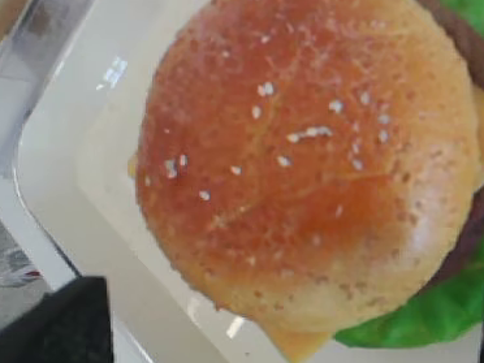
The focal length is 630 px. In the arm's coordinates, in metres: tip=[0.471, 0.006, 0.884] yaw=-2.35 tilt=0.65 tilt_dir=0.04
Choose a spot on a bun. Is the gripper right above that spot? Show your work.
Bun: at (307, 143)
Spot straight below the gripper: (311, 312)
Offset right in the picture: about 0.004 m
Offset up in the picture: about 0.033 m
Picture right, in the arm's axes = (cos(yaw), sin(yaw)) = (cos(-2.35), sin(-2.35)) = (-0.703, -0.711)
Picture up, in the arm's axes = (-sin(yaw), cos(yaw)) = (0.711, -0.703)
Move = offset right * picture right + offset up * picture up = 0.004 * (-0.703, -0.711) + 0.033 * (0.711, -0.703) = (0.021, -0.026) m
New position = tip + move = (0.471, 0.006) + (0.021, -0.026) = (0.492, -0.020) m
Length of the move = sqrt(0.021^2 + (-0.026)^2) = 0.033 m
Lined up (within 0.02 m)? 0.033 >= 0.02, so no
